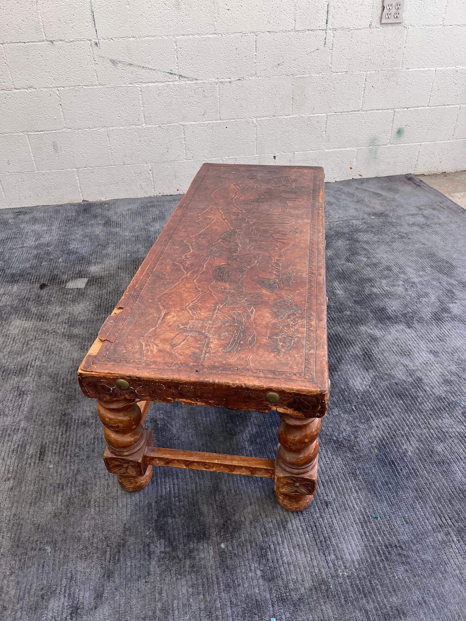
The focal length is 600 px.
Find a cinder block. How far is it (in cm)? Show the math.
Location: (50, 64)
Edges: (8, 63), (92, 65)
Size in the image = √((92 - 8)² + (65 - 63)²) = 84 px
Real size ≈ 39.5 cm
Depth = focal length × real size / size in the image = 600 × 39.5 / 84 = 282.1 cm
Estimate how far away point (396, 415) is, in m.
1.821
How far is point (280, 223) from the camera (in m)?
1.969
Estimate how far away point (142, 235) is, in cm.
285.9
